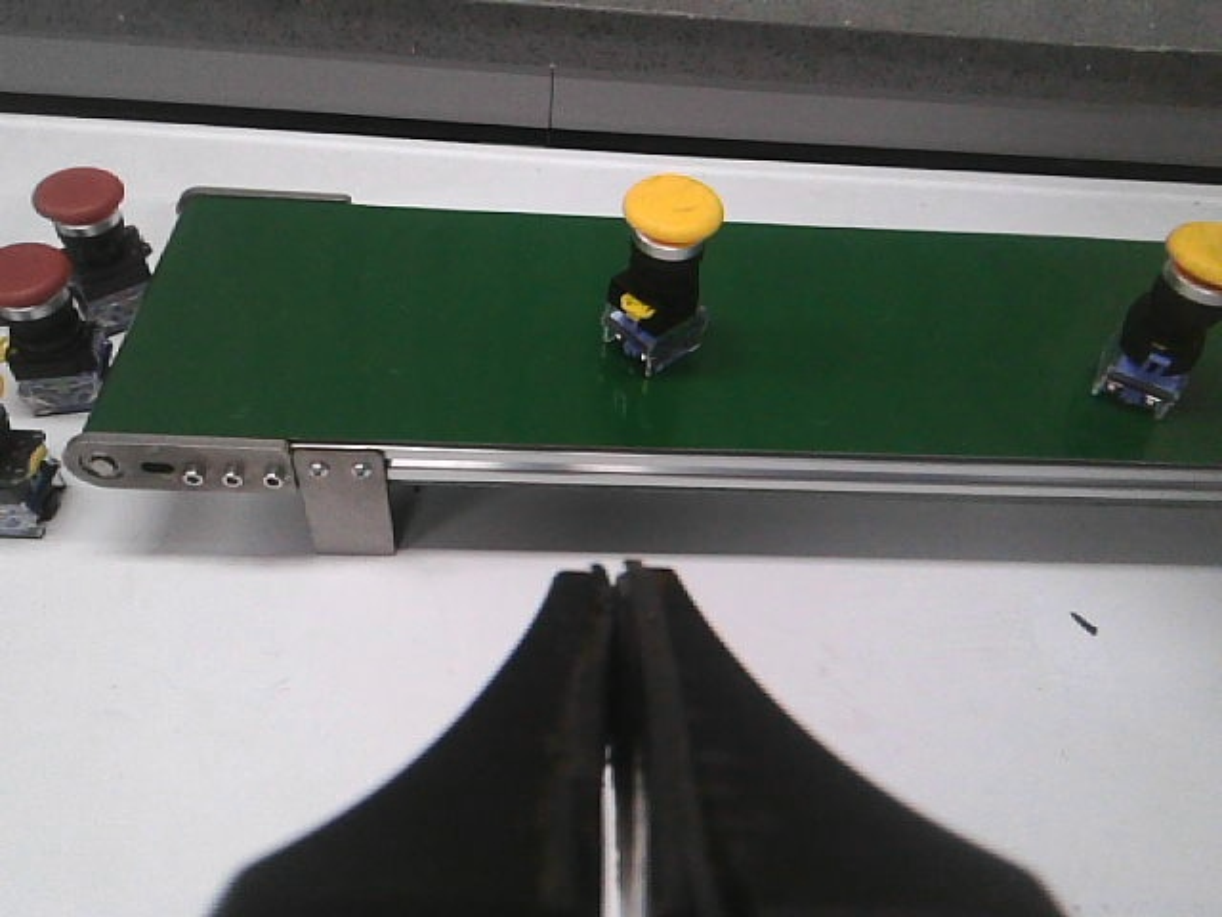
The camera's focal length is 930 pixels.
Prompt: How far off is the green conveyor belt @ (x=302, y=319) from whoever took this picture? In cm, please.
Response: Maybe 39.4 cm.

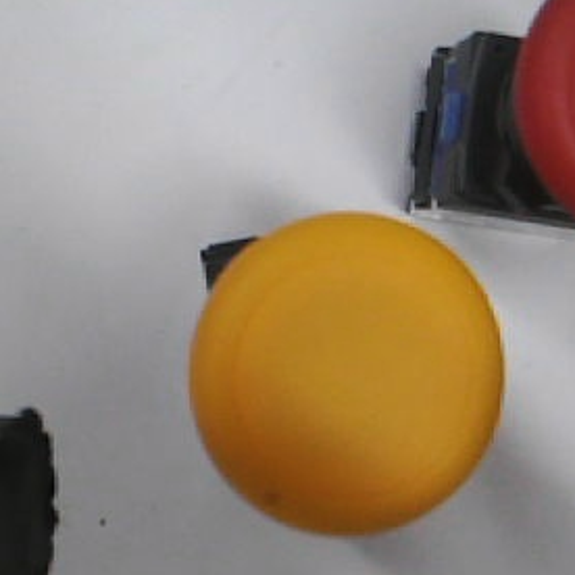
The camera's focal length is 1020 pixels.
Prompt: How far off is the yellow button @ (x=346, y=346) from whoever took this picture? In cm, please.
Response: Maybe 12.0 cm.

